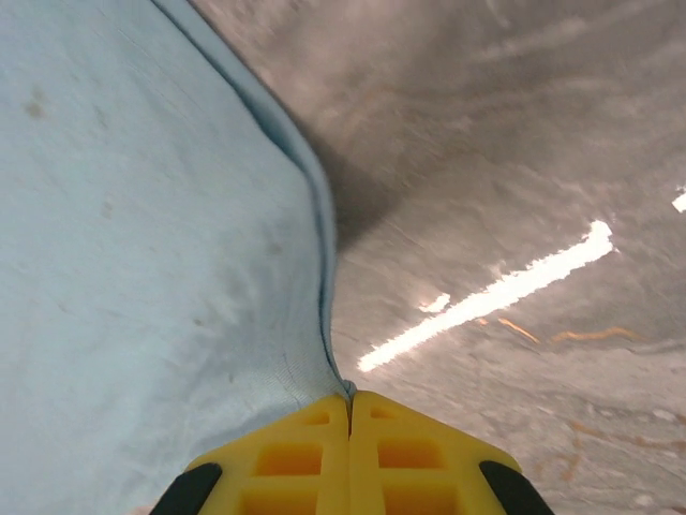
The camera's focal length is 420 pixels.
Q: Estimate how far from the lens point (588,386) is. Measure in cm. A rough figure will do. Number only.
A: 14
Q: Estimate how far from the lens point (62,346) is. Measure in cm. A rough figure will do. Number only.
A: 21
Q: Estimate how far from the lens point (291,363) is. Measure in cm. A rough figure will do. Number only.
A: 16
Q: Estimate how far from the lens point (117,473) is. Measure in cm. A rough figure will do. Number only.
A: 24
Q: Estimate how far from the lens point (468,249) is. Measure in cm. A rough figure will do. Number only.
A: 13
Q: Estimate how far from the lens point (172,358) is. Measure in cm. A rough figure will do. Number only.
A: 18
